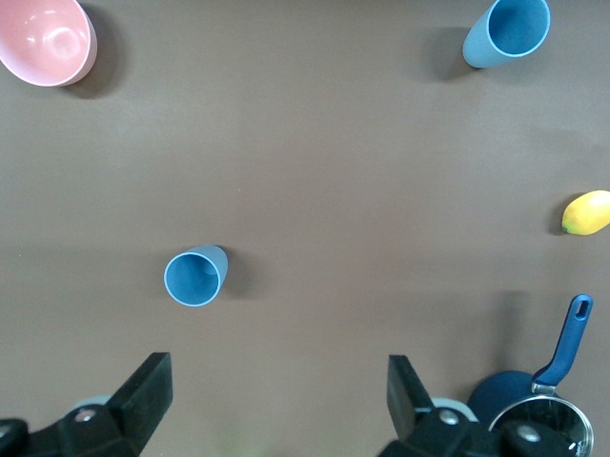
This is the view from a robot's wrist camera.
Of the two, the pink bowl at [46, 40] and the spot at [39, 400], the one nearest the camera is the pink bowl at [46, 40].
The range from the camera to the lemon at [586, 213] is 56.0 cm.
From the look of it, the upright cup at [196, 276] is 58.1 cm from the camera.
The saucepan at [533, 410] is at a depth of 58.2 cm.
The saucepan at [533, 410] lies at a distance from the spot at [50, 286] of about 82.2 cm.
